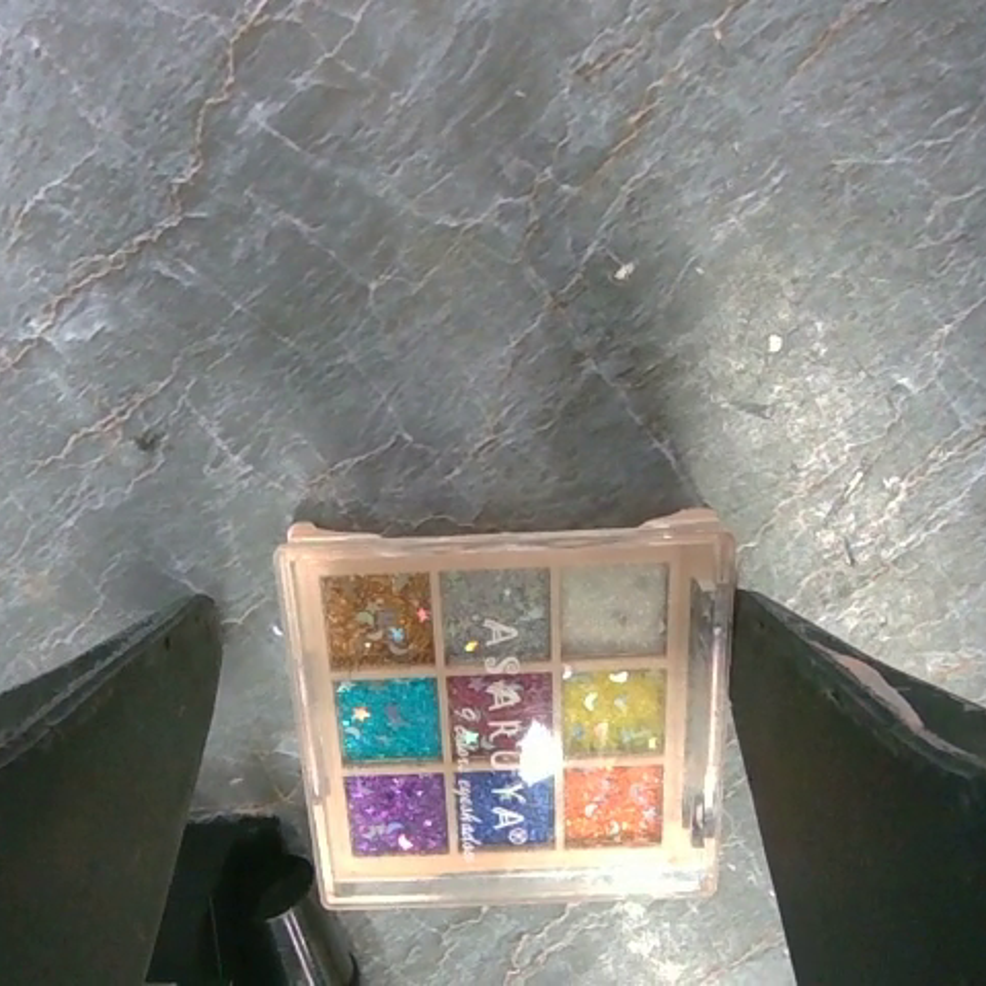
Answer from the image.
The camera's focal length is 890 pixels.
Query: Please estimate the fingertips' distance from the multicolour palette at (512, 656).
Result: 0.6 inches.
